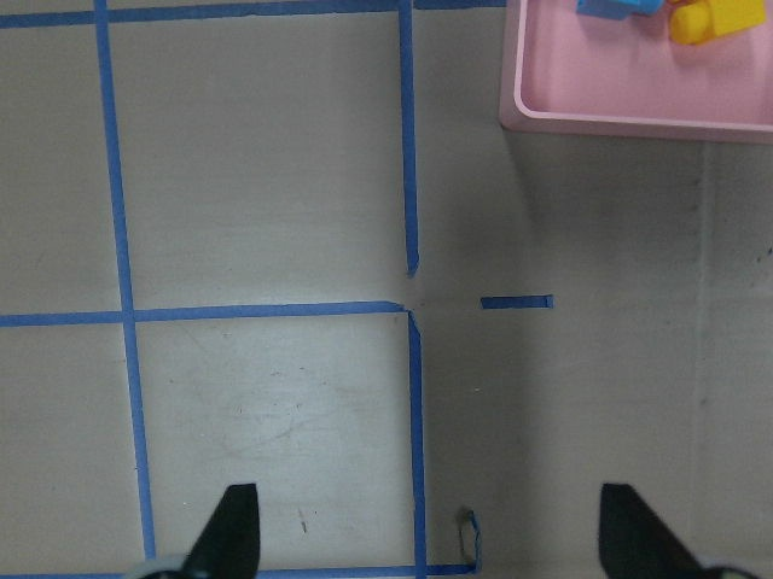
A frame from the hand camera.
If the hand keeps moving straight where it points, how far until the fingertips are level with the yellow block? Round it.
0.28m
In the gripper's camera frame: up or down to point at the yellow block?
up
Relative to the gripper, is the yellow block on the left?
nope
